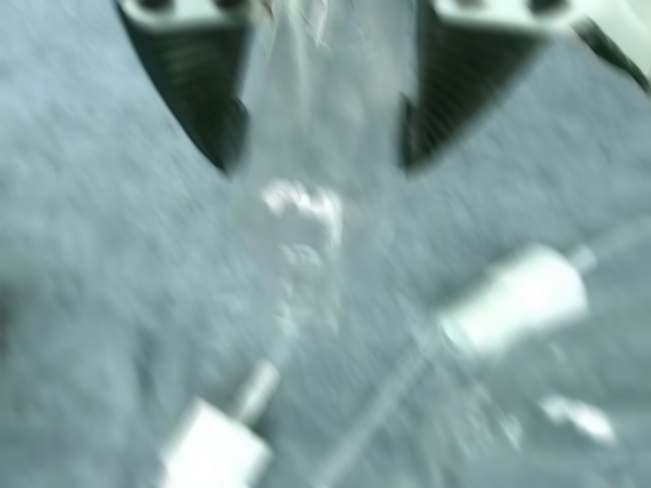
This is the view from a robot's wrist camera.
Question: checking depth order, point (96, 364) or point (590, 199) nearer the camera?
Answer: Point (96, 364).

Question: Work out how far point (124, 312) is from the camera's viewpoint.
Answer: 15.1 centimeters.

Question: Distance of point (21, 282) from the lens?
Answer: 15.7 centimeters.

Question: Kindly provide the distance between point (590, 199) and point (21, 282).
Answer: 20.7 centimeters.

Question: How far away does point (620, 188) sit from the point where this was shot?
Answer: 17.8 centimeters.

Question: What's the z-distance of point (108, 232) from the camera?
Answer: 16.7 centimeters.

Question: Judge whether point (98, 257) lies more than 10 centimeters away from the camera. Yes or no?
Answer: Yes.

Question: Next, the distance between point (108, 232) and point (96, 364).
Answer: 4.9 centimeters.

